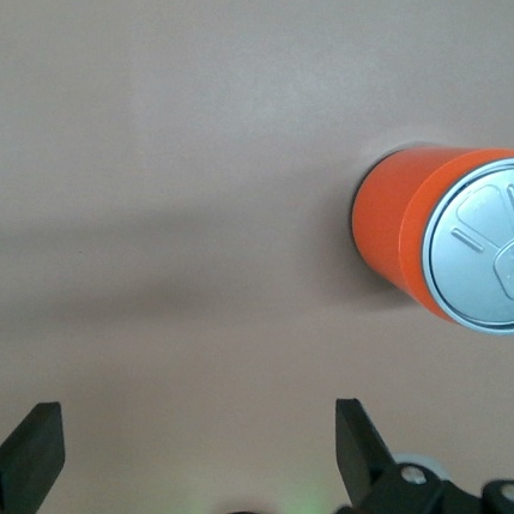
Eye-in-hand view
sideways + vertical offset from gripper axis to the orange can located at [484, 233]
right 24.2 centimetres / up 3.5 centimetres
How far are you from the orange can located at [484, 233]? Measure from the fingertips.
35.3 centimetres
